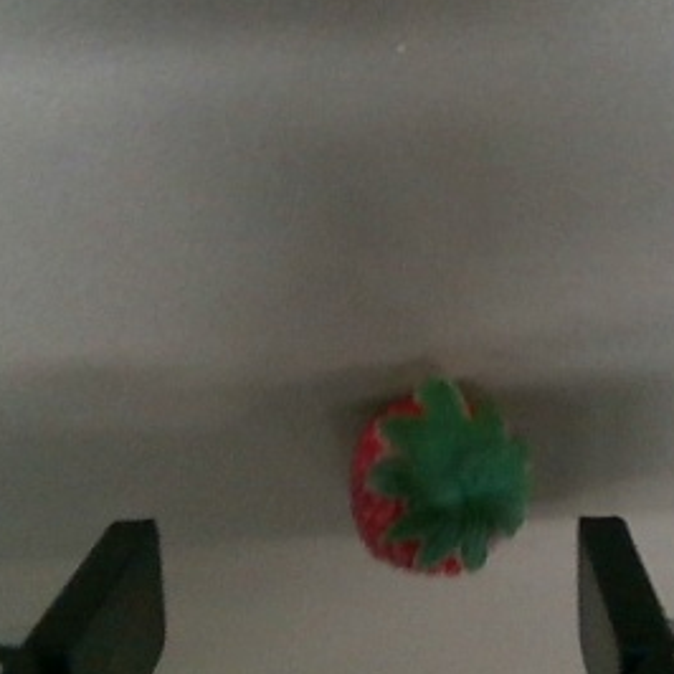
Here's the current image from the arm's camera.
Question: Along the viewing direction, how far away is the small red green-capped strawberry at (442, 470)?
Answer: 0.169 m.

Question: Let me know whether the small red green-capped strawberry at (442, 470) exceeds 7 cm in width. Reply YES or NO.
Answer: NO.

